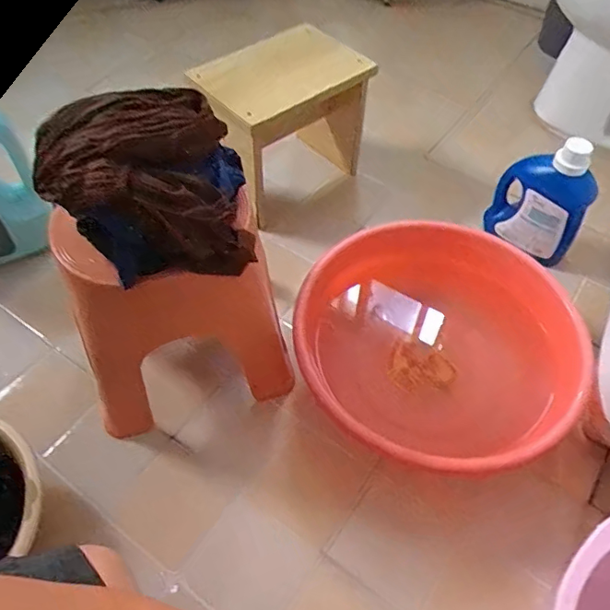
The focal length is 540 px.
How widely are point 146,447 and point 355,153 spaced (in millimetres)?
801

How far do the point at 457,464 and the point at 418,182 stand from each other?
84.6 centimetres

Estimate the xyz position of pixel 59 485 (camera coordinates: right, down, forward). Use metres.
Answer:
(-0.360, 0.264, 0.790)

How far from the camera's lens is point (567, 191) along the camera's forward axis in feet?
3.310

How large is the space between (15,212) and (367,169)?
788 millimetres

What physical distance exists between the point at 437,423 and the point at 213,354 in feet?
1.275

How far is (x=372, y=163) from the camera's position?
133.1cm

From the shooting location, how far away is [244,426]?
951 mm

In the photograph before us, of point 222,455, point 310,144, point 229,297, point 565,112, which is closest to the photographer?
point 229,297

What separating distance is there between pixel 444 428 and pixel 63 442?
63.2cm

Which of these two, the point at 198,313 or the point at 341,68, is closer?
the point at 198,313

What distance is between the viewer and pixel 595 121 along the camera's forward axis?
4.502 feet

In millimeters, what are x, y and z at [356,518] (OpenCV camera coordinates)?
(79, 328, 829)

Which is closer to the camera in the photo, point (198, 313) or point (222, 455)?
point (198, 313)

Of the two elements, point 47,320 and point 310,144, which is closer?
point 47,320

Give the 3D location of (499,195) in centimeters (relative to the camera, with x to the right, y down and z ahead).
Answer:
(41.6, -23.3, 115.3)

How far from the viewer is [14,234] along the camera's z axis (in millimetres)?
1063

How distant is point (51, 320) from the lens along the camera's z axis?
1001 millimetres

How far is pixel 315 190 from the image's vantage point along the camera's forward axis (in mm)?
1308

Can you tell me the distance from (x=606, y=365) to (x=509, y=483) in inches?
10.00

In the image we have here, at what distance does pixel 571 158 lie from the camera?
3.205 ft

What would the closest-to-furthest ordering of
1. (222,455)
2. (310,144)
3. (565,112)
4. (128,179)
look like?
1. (128,179)
2. (222,455)
3. (310,144)
4. (565,112)

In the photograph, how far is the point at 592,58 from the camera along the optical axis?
132.1cm
